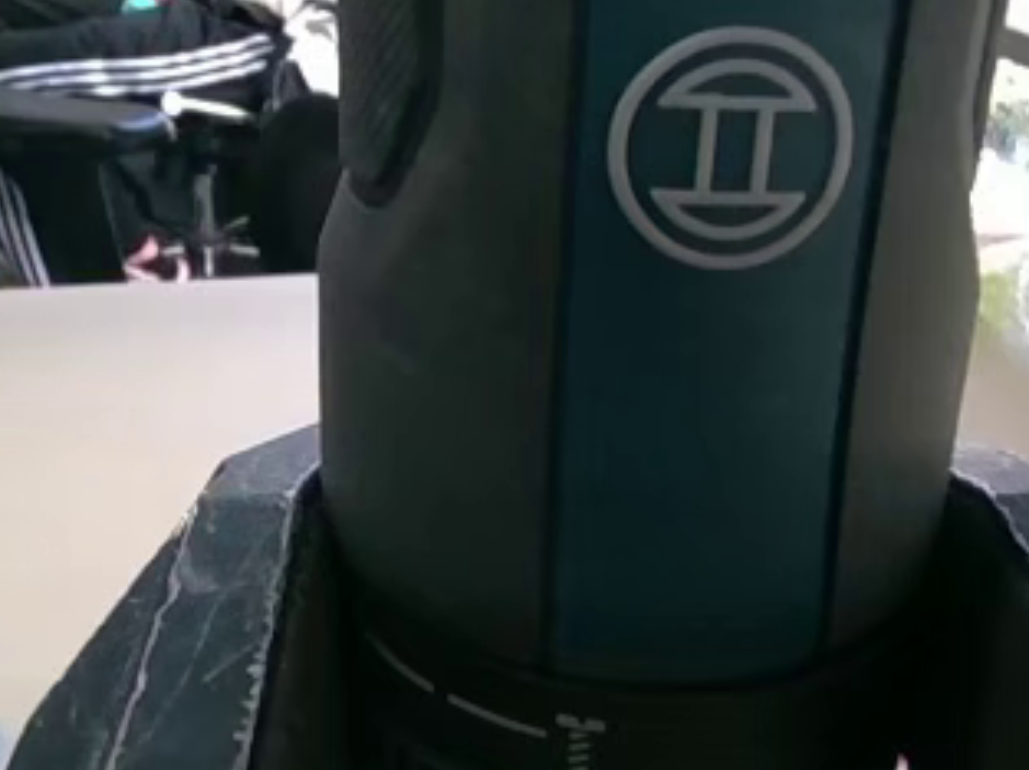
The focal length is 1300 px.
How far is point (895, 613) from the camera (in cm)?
7.5
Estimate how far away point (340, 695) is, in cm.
8.0
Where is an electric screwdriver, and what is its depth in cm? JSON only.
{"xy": [672, 192], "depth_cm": 6.1}
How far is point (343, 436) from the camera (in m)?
0.07
